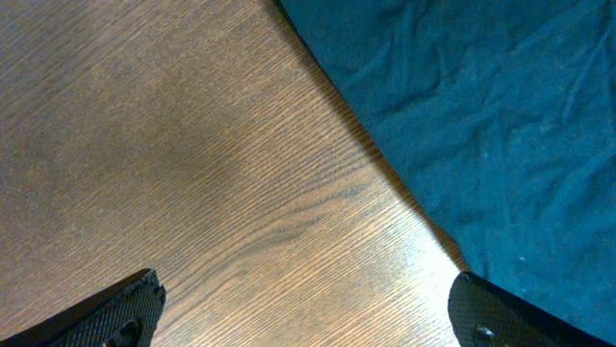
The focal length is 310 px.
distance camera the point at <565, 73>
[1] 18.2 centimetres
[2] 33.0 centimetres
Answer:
1
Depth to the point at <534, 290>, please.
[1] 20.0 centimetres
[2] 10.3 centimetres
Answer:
1
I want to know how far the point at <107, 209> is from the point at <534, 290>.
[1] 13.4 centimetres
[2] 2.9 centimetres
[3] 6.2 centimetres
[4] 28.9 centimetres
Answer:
4
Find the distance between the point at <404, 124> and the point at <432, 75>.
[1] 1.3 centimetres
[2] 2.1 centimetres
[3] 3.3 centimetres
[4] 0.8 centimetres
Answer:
3
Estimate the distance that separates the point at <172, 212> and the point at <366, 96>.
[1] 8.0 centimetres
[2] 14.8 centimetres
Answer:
2
